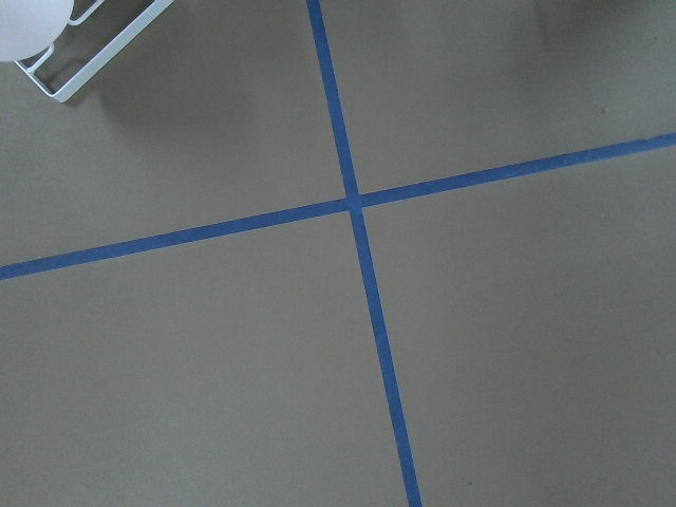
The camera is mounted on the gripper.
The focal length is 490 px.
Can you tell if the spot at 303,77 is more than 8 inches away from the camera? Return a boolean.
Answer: True
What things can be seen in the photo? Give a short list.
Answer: grey surface, blue lines, white rounded object, white frame
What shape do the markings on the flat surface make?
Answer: a cross
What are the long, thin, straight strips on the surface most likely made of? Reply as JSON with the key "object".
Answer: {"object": "tape"}
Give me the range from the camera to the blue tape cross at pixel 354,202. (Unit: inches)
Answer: 14.9 inches
